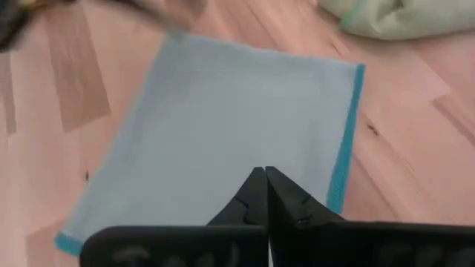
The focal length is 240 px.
The pale green cloth at pixel x=387, y=19 is the goal: which vertical direction on screen gets the stitched teal hem at pixel x=335, y=196 there? Format: JSON Answer: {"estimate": "up"}
Which way in the frame, right or left, does the pale green cloth at pixel x=387, y=19 need to be nudged to align with the gripper? Format: JSON Answer: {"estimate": "left"}
Up or down: where is the stitched teal hem at pixel x=335, y=196 in the image relative to the light blue towel at pixel x=243, y=107? Format: JSON Answer: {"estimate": "down"}
Locate the pale green cloth at pixel x=387, y=19 first; is the light blue towel at pixel x=243, y=107 on its left or right side in the image? Format: JSON Answer: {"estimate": "left"}
